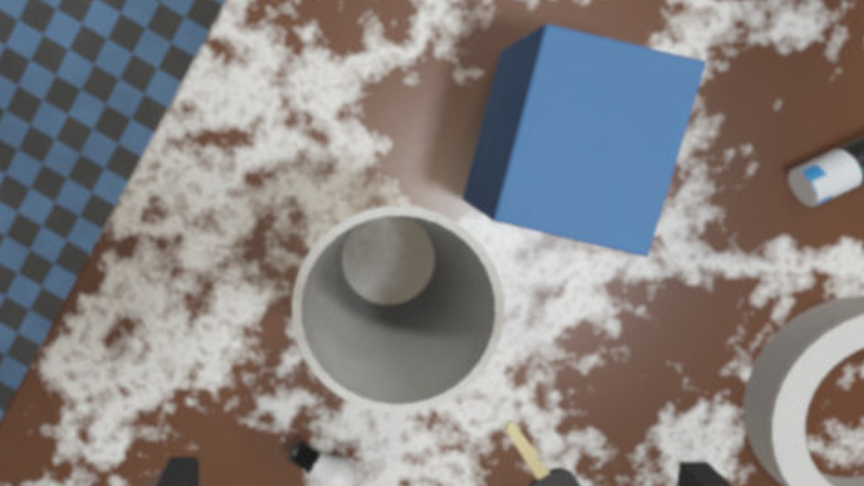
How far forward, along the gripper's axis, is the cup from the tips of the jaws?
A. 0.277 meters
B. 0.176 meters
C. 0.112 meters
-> B
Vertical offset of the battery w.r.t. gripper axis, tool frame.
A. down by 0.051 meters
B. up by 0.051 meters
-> B
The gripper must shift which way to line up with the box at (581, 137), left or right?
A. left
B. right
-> B
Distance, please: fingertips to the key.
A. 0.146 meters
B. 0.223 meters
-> B
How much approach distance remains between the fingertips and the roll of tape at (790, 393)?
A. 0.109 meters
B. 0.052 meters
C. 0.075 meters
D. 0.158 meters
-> D
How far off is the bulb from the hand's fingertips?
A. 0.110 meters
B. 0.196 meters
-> B
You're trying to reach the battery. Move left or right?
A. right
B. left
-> A
